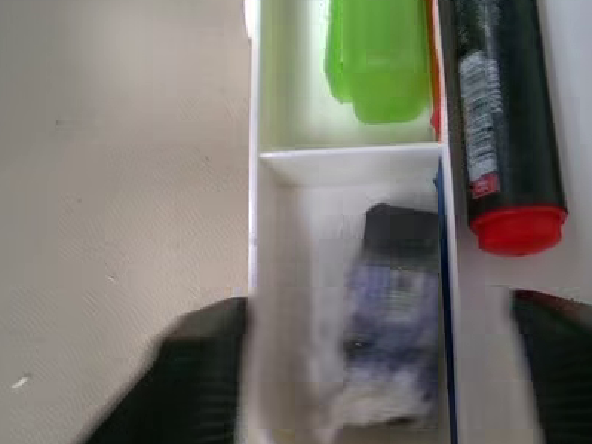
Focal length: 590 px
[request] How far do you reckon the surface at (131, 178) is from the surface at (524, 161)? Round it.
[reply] It's about 9 cm.
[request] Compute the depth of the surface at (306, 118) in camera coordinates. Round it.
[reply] That's 14 cm.
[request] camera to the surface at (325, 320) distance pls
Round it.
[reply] Estimated at 13 cm.
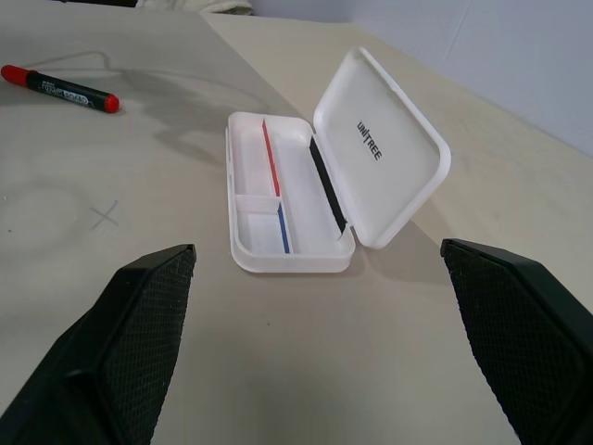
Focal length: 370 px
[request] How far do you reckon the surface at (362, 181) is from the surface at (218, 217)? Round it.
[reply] It's about 12 cm.
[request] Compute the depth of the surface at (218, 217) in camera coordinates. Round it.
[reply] That's 31 cm.
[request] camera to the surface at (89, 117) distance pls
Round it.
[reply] Estimated at 39 cm.
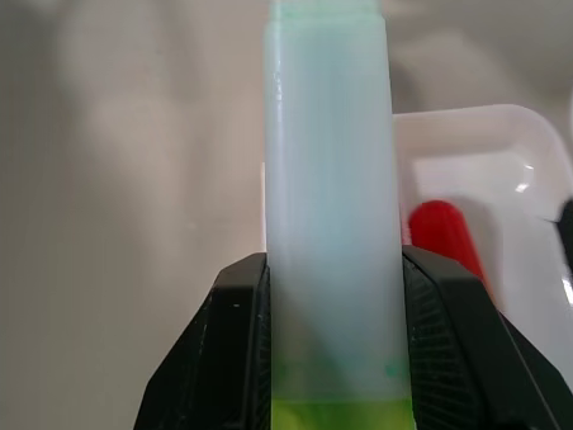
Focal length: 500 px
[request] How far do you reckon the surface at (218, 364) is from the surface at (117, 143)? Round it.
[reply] It's about 16 cm.
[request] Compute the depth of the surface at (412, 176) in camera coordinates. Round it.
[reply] That's 18 cm.
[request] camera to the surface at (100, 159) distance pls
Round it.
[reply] Estimated at 20 cm.
